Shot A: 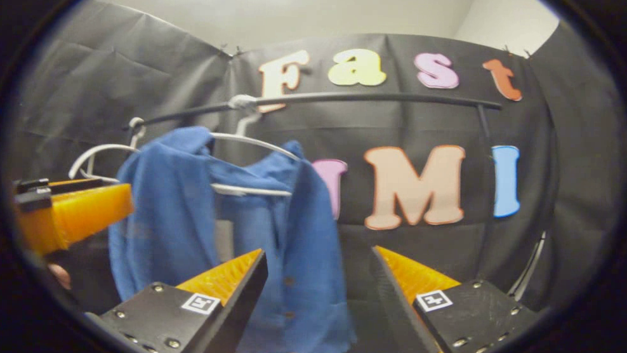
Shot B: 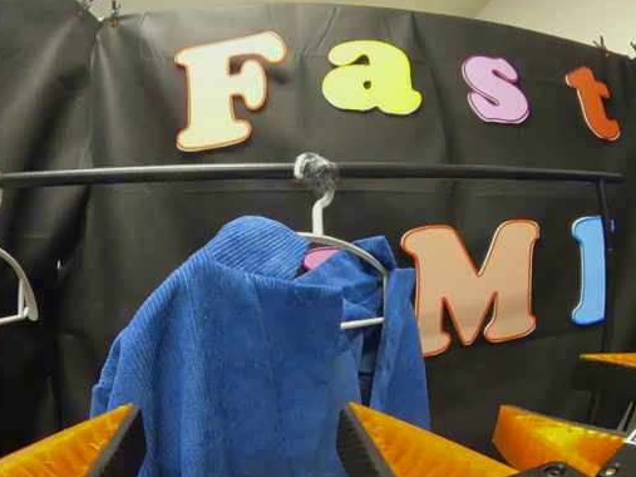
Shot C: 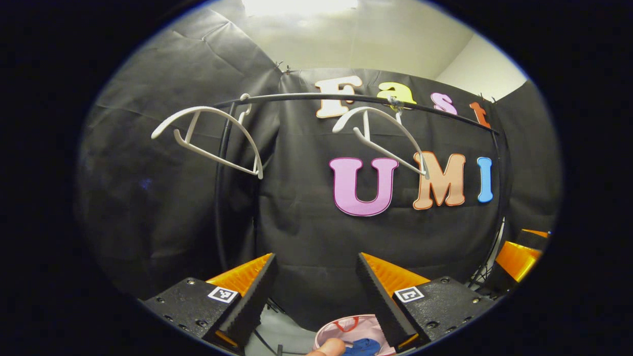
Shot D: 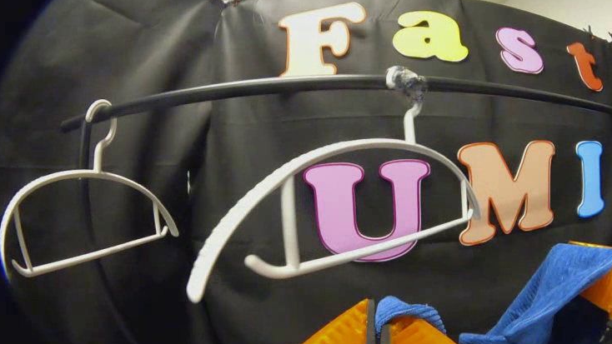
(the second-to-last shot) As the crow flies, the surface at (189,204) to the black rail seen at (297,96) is forty-one centimetres.
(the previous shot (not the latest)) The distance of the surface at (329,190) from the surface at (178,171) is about fifty-eight centimetres.
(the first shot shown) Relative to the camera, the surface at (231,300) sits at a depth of eight centimetres.
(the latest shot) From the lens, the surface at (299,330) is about sixty-one centimetres away.
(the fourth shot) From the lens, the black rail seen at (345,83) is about twenty-four centimetres away.
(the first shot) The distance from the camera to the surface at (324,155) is seventy-one centimetres.
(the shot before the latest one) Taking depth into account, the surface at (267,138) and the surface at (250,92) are twenty-seven centimetres apart.
